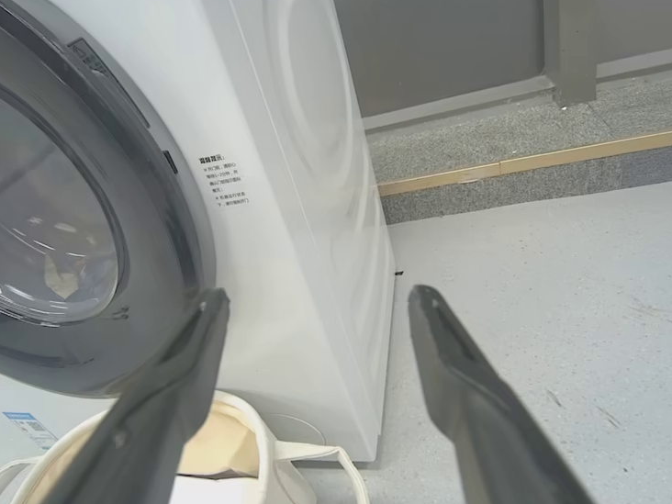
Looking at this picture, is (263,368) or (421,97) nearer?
(263,368)

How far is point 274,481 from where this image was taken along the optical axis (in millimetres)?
459

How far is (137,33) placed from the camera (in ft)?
1.05

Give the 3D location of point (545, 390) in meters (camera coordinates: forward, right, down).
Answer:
(0.673, 0.301, 0.200)

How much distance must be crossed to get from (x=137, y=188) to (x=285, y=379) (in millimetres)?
281

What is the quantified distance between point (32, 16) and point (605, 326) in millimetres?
821

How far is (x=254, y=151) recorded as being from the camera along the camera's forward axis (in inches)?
14.37

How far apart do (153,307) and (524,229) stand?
0.81 m

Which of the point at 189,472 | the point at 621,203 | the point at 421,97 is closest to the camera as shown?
the point at 189,472

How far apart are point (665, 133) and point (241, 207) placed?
95.9 cm

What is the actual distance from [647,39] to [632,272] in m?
0.69

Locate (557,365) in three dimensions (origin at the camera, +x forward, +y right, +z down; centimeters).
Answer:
(70.0, 33.1, 17.1)

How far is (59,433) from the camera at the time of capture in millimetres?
715

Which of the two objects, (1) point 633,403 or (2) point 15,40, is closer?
(2) point 15,40

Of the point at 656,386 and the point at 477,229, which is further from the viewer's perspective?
the point at 477,229

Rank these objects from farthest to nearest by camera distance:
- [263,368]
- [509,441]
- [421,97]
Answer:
[421,97], [263,368], [509,441]

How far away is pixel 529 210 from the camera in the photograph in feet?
3.45

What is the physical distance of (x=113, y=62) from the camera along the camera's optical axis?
1.092 feet

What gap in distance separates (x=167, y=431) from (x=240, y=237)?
1.145ft

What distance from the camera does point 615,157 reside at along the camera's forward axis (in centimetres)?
98.3

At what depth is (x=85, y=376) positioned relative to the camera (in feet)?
1.75

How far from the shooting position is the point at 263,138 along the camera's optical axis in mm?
377

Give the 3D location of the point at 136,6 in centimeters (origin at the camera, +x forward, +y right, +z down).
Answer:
(31.0, -14.2, -17.4)
